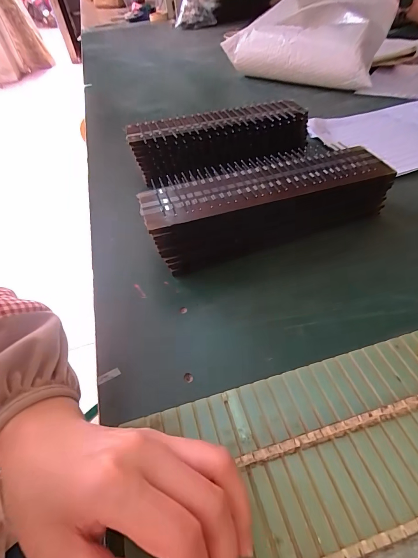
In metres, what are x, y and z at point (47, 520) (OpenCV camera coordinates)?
(-0.072, 0.107, 0.131)

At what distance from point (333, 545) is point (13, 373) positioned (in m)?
0.217

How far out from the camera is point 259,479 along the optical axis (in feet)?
0.610

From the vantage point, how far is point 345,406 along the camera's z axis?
8.57 inches

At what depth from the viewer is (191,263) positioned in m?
0.316

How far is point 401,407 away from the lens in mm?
206

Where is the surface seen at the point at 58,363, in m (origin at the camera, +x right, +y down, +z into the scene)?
(-0.112, 0.063, 0.218)

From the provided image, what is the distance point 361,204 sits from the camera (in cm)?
33.5

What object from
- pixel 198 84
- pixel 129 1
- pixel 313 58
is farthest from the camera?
pixel 129 1

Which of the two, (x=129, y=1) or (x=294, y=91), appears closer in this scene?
(x=294, y=91)

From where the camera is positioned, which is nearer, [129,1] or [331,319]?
[331,319]

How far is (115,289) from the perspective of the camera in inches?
12.21

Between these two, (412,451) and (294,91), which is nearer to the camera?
(412,451)

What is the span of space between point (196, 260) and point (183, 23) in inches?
58.04

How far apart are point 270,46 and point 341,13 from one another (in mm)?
163

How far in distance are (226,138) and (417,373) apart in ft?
1.196

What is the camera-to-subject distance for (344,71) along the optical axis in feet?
2.035

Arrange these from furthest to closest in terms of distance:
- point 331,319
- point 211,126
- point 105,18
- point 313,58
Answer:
point 105,18 → point 313,58 → point 211,126 → point 331,319

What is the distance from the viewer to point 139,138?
1.346 ft

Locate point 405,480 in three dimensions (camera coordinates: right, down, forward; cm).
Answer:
(12.0, 12.3, 18.0)

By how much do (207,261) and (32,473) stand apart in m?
0.225

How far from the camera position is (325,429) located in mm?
201

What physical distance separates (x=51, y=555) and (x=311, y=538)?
0.134 metres
